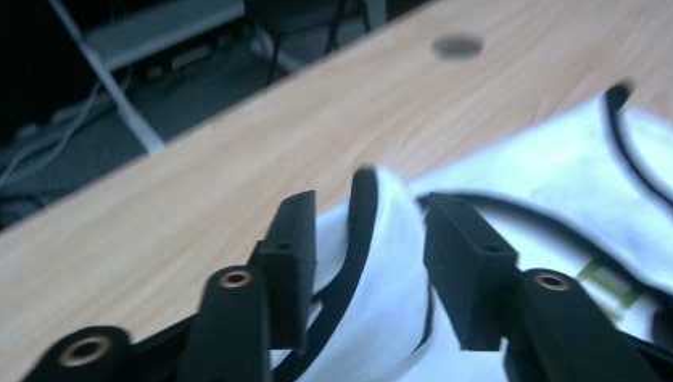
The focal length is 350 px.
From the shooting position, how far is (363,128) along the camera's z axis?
27.5cm

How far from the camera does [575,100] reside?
26.9 centimetres

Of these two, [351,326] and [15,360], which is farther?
[15,360]

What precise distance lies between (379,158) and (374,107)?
0.06 meters

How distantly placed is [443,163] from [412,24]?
0.722ft

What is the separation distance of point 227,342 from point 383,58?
33.5 cm

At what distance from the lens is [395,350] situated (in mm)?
157

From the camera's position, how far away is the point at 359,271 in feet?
0.55

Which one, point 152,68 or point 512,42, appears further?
point 152,68

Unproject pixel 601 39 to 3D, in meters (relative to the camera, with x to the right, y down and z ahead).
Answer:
(0.247, -0.141, 0.323)

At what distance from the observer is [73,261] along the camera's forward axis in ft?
0.71

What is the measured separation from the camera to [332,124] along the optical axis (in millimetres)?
281

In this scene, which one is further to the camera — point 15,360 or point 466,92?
point 466,92

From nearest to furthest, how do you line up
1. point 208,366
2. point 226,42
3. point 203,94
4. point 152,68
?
point 208,366
point 203,94
point 152,68
point 226,42

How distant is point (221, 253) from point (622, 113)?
286 mm

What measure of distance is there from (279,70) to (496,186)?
1621mm

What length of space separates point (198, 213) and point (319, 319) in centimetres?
12.1

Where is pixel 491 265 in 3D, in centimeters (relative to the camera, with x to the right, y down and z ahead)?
(3.1, 1.5, 6.9)

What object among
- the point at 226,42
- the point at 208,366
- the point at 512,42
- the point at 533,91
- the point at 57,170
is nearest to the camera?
the point at 208,366

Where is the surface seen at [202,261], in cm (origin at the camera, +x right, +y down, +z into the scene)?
(-8.0, 4.2, 20.8)

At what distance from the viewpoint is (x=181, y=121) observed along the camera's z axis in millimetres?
1544

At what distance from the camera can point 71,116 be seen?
166.0cm

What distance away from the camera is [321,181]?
24.1 centimetres
